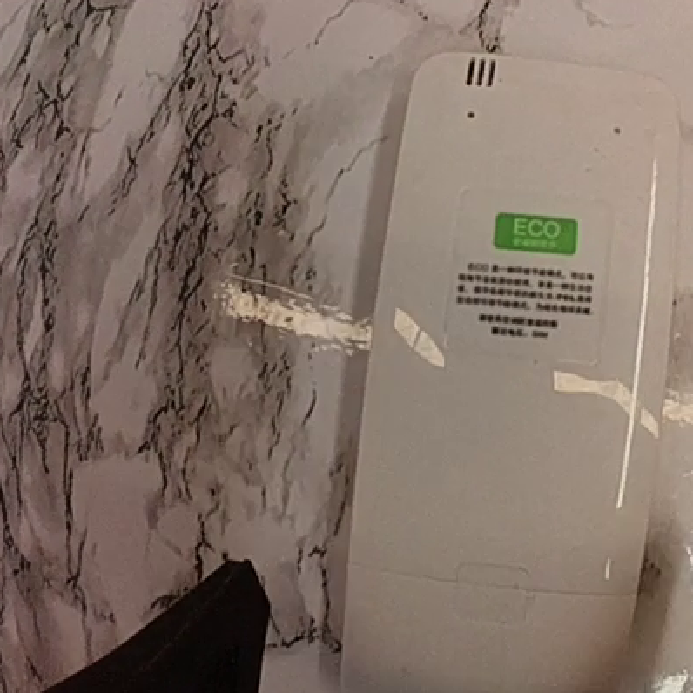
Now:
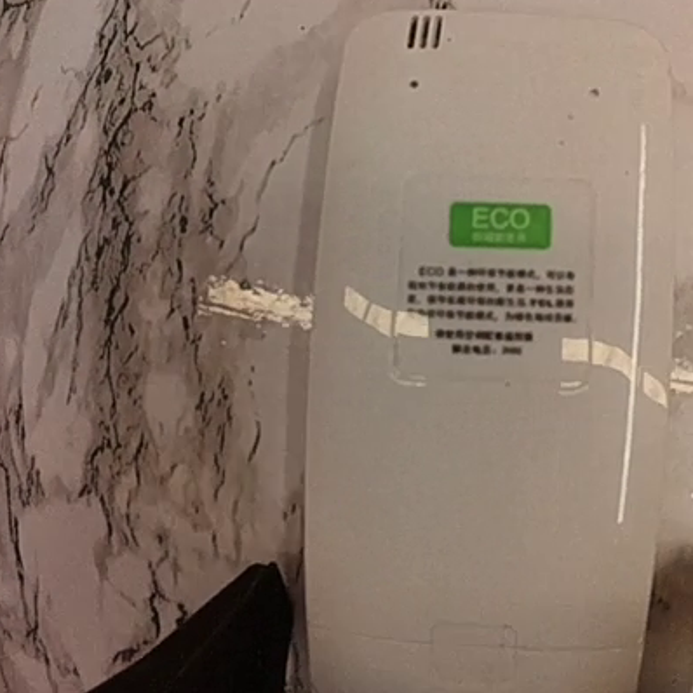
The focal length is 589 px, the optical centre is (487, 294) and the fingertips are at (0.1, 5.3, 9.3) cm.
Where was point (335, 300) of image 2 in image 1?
[393, 289]
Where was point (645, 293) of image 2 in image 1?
[650, 297]
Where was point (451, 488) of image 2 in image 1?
[483, 444]
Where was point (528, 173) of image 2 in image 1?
[560, 193]
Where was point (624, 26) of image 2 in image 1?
[643, 77]
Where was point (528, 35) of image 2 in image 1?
[565, 81]
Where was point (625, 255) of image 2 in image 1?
[636, 264]
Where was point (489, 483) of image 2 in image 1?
[515, 442]
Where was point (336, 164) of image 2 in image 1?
[403, 177]
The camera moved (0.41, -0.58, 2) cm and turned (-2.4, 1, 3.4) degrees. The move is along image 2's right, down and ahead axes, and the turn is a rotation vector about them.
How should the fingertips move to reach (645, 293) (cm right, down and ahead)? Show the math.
In image 1: (650, 297)
Lens distortion: small
With the camera's turn undone = (650, 297) rotated by (2.4, -1, -3.4) degrees = (638, 263)
Shift in y = 263 - 293 = -30 px
Pixels from centre = 263 - 294 = -31 px
Depth = (focal length * move down - pixels from centre * move ahead) / shift = (589 * (-0.58) - (-31) * 2) / (-30) = (-341.62 - (-62)) / (-30) = -279.62 / (-30) = 9.3 cm
Right of the camera = (x - centre x) * depth / focal length = (645 - 487) * 9.3 / 589 = 2.5 cm
Down from the camera = (y - centre y) * depth / focal length = (293 - 294) * 9.3 / 589 = 0.0 cm
Offset = (right, down, depth) - fingertips = (2.5, 0.0, 9.3) - (0.1, 5.3, 9.3) = (2.4, -5.3, 0.0) cm
If I closed now, would that point be between the fingertips? no
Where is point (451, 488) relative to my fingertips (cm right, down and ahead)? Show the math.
In image 1: (483, 444)
Lens distortion: small
With the camera's turn undone = (483, 444) rotated by (2.4, -1, -3.4) degrees = (481, 418)
Shift in y = 418 - 488 = -70 px
Pixels from centre = 418 - 294 = 124 px
Depth = (focal length * move down - pixels from centre * move ahead) / shift = (589 * (-0.58) - 124 * 2) / (-70) = (-341.62 - 248) / (-70) = -589.62 / (-70) = 8.4 cm
Right of the camera = (x - centre x) * depth / focal length = (451 - 487) * 8.4 / 589 = -0.5 cm
Down from the camera = (y - centre y) * depth / focal length = (488 - 294) * 8.4 / 589 = 2.8 cm
Offset = (right, down, depth) - fingertips = (-0.5, 2.8, 8.4) - (0.1, 5.3, 9.3) = (-0.6, -2.5, -0.9) cm
If I closed now, would that point be between the fingertips? no
